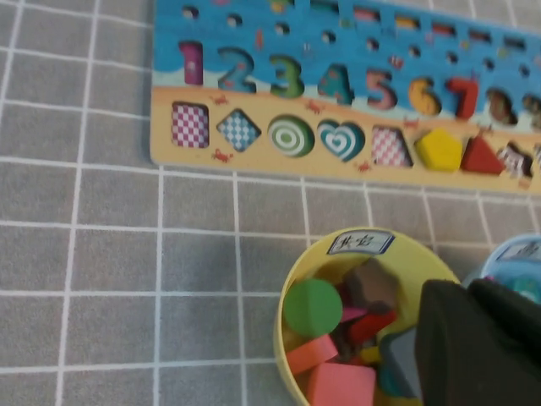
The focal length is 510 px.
Give a pixel on any pentagon, and its distance along the optical axis in centimeters.

(439, 149), 37.8cm

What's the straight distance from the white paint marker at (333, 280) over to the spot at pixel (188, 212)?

No white paint marker visible

Distance, the spot at pixel (146, 107) to the spot at pixel (334, 238)?

Approximately 14.9cm

What depth would a depth sensor at the camera report for the spot at pixel (295, 309)?

Approximately 28.1cm

